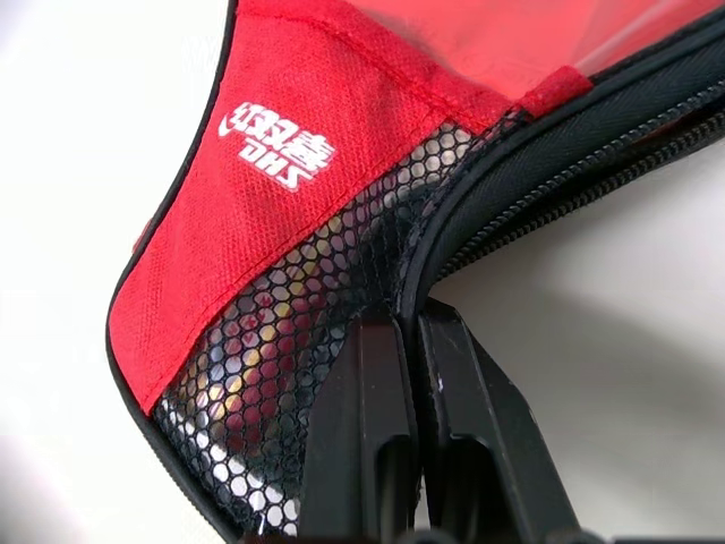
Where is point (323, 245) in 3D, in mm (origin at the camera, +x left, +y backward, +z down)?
(8, -107, -6)

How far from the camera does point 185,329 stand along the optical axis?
114mm

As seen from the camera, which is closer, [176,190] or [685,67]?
[685,67]

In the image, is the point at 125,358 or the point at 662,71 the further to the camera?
the point at 125,358

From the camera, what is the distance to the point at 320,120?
112 millimetres

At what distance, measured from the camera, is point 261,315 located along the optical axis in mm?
108

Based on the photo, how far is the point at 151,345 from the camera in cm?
12.0

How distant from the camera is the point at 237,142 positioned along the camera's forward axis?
120mm

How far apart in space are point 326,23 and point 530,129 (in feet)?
0.223

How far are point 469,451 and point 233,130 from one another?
10.1 centimetres

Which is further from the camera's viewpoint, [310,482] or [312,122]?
[312,122]

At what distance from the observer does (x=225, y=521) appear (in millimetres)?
97

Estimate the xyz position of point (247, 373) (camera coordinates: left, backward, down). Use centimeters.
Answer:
(2.6, -10.6, 2.4)

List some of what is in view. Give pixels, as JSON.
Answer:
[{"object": "black mesh pocket", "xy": [305, 340]}]

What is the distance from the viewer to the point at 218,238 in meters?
0.113

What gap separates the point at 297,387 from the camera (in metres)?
0.100

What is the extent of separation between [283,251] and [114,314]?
0.223ft

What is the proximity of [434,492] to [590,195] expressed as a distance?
7.4 centimetres
